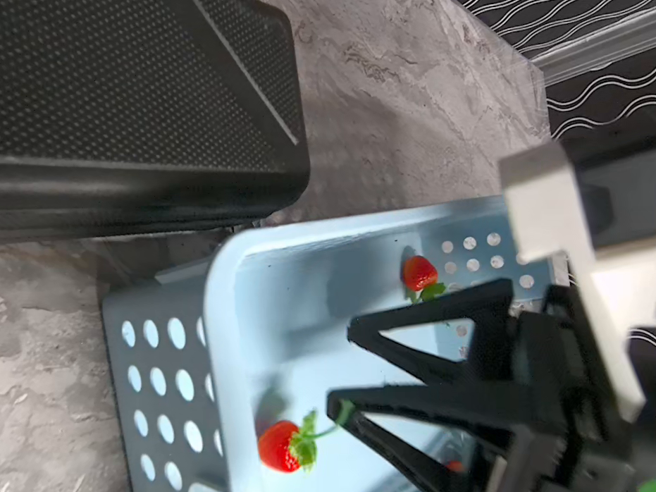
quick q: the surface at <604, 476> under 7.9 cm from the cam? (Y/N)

N

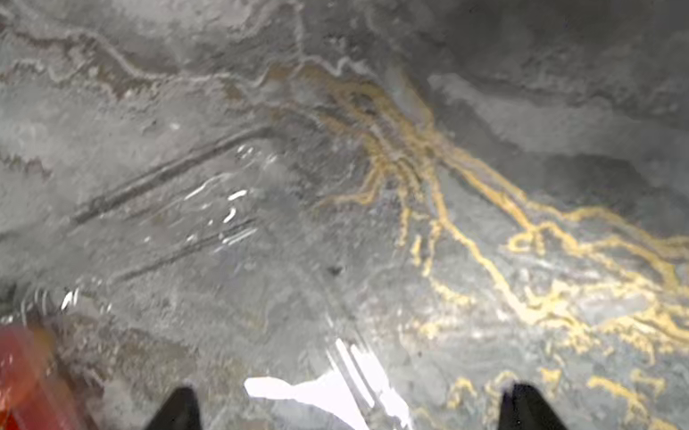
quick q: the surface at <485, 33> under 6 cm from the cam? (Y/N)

N

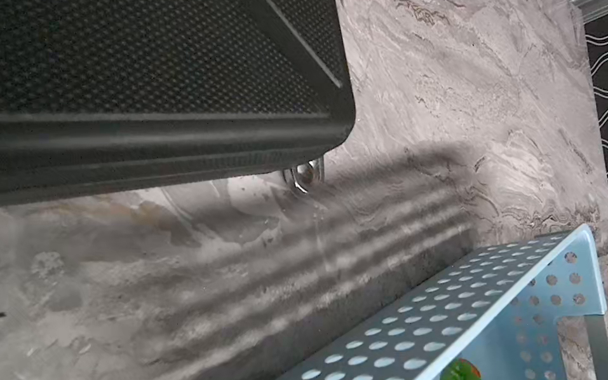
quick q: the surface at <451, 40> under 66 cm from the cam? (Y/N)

Y

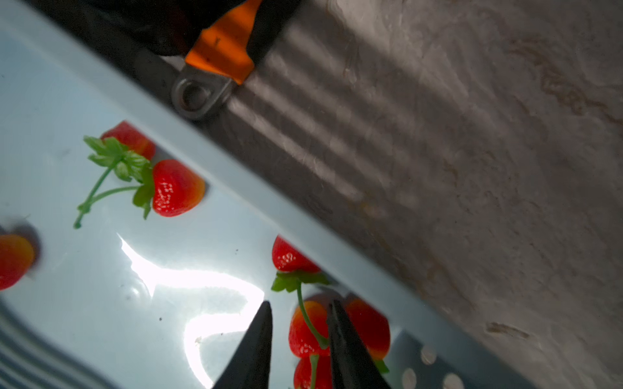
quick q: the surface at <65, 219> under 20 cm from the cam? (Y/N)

Y

